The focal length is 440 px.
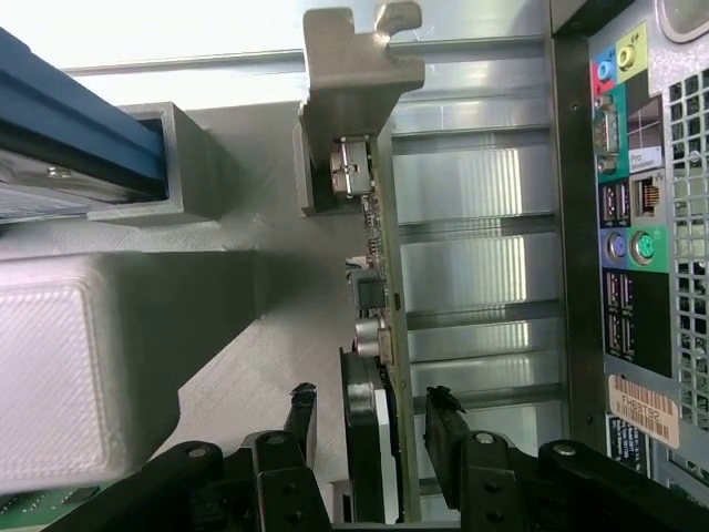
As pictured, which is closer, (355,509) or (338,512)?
(355,509)

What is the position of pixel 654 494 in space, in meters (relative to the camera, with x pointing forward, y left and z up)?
(0.079, -0.055, -0.041)

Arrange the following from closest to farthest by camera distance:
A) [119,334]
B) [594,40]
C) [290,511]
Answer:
1. [119,334]
2. [290,511]
3. [594,40]

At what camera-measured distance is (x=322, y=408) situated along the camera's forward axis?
196 millimetres

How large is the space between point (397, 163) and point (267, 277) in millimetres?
77

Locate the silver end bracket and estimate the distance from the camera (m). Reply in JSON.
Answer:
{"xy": [355, 65], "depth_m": 0.069}

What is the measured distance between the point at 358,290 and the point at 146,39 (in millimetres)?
156

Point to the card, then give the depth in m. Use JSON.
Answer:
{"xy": [377, 278], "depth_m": 0.120}

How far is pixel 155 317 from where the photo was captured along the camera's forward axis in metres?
0.063

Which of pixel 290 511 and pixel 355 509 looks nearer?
pixel 290 511

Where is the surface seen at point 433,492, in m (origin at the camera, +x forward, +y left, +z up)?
(0.206, -0.038, -0.105)

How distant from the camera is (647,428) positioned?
0.162 meters

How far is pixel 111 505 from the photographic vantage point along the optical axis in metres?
0.078

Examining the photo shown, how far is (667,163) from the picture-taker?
0.466 feet

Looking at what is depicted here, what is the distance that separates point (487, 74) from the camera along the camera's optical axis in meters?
0.195

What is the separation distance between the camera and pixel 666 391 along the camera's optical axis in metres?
0.152

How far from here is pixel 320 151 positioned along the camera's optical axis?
12.0 centimetres

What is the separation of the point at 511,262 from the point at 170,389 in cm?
16.9

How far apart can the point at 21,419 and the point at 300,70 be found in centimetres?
17.8
